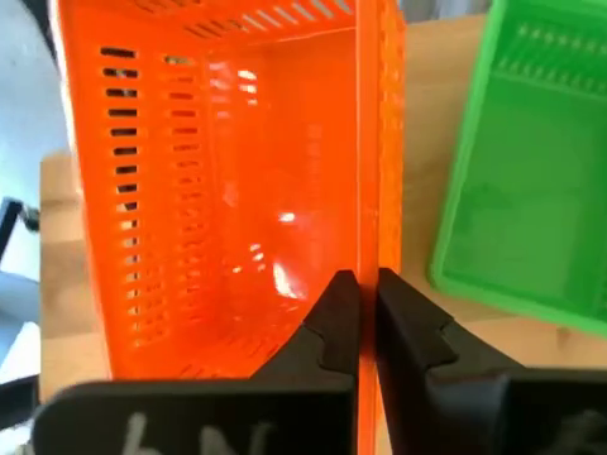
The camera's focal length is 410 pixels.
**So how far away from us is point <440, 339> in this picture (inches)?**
About 2.7 inches

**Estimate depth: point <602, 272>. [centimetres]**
About 22.9 centimetres

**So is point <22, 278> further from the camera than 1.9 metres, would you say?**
No

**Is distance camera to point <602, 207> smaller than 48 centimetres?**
Yes

